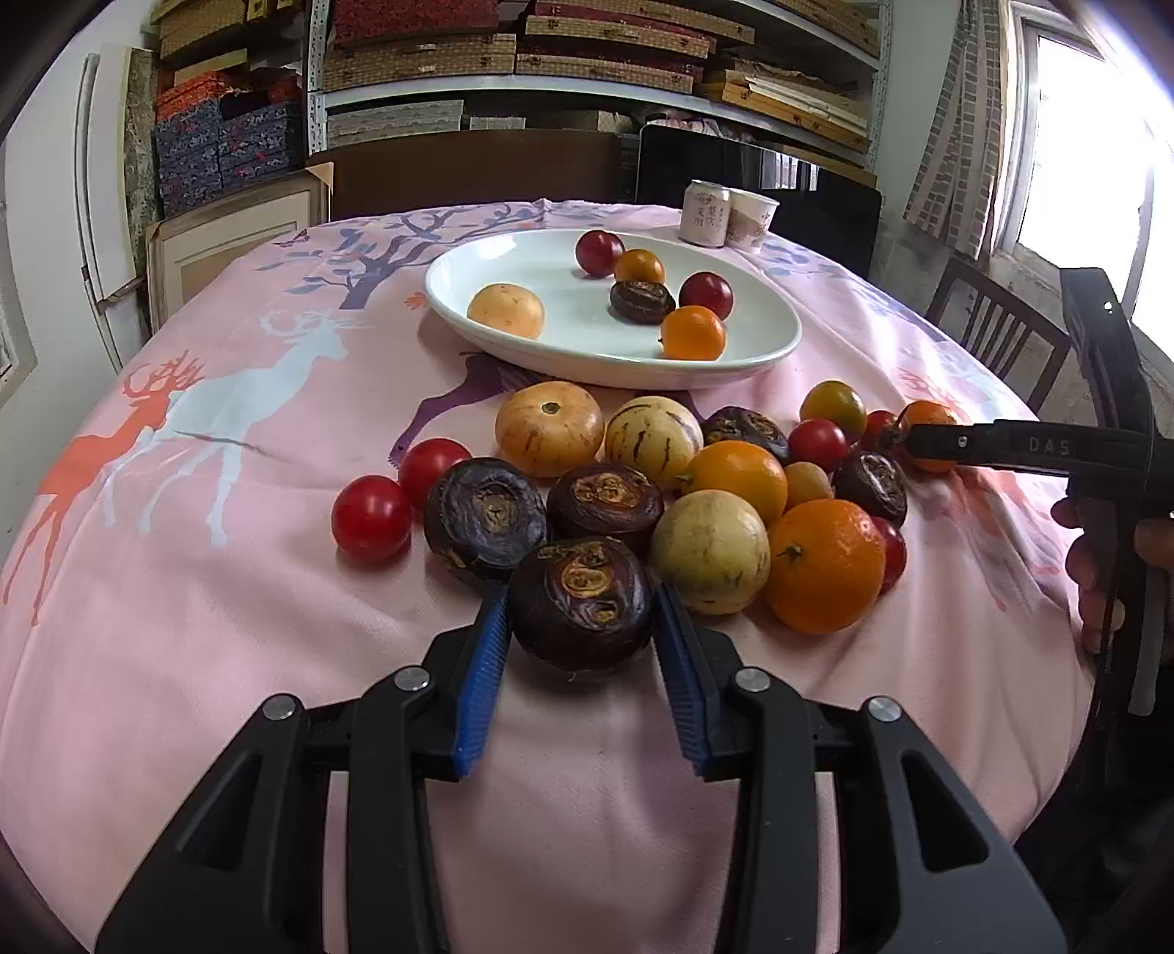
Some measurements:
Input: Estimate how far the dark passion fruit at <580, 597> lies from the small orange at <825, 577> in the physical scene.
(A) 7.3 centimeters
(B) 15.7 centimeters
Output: A
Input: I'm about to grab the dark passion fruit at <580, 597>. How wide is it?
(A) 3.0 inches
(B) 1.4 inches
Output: B
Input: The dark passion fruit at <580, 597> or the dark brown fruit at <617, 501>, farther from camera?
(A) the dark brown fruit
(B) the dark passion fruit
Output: A
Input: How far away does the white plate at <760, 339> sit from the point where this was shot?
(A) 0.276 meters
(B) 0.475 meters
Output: A
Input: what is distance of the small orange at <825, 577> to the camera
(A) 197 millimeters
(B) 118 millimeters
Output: B
